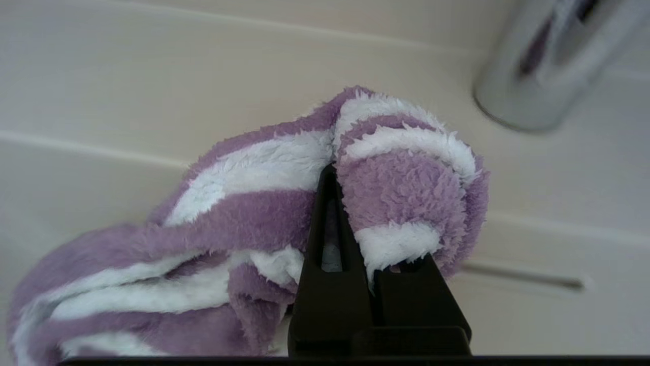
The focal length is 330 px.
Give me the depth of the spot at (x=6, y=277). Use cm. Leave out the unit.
18.6
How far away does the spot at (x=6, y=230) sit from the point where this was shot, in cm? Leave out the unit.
18.6
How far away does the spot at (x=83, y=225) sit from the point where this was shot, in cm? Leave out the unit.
20.4
